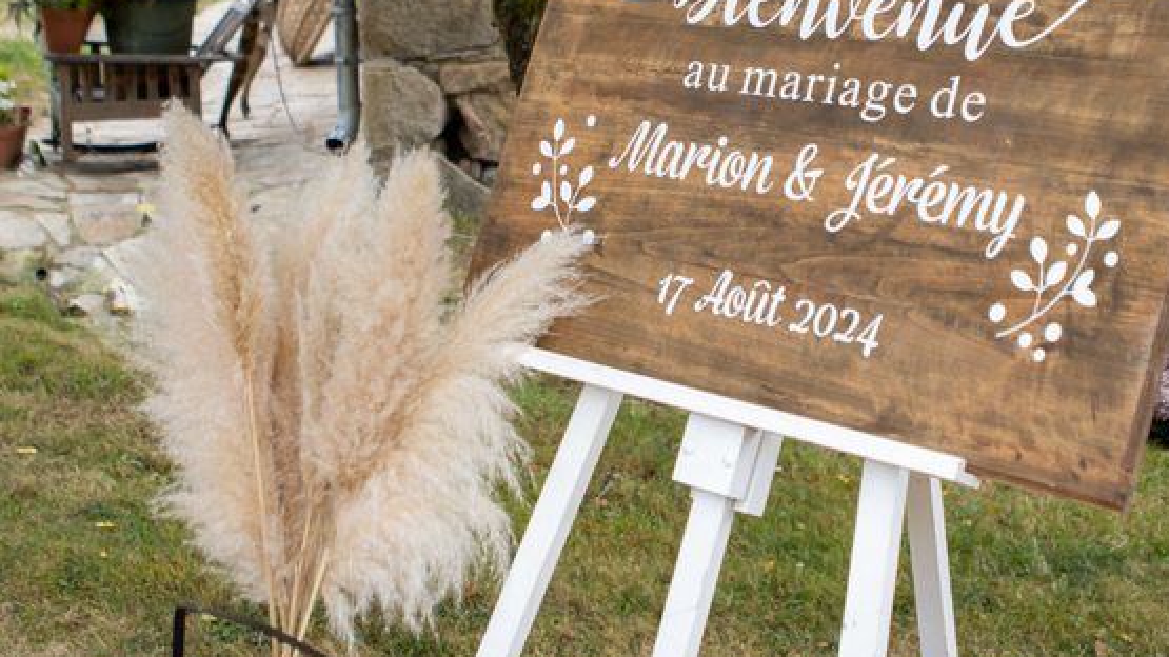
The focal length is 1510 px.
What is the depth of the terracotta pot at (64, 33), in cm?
640.2
